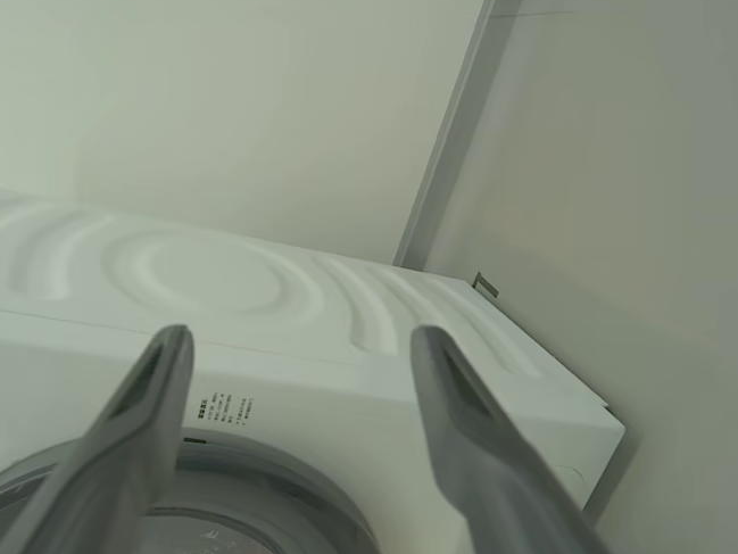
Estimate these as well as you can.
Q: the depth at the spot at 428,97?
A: 107.3 centimeters
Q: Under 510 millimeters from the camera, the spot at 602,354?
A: no
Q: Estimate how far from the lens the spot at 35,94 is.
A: 86.5 centimeters
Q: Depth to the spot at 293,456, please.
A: 50.6 centimeters
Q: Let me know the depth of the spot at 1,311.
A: 44.3 centimeters
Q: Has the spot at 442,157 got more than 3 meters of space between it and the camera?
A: no
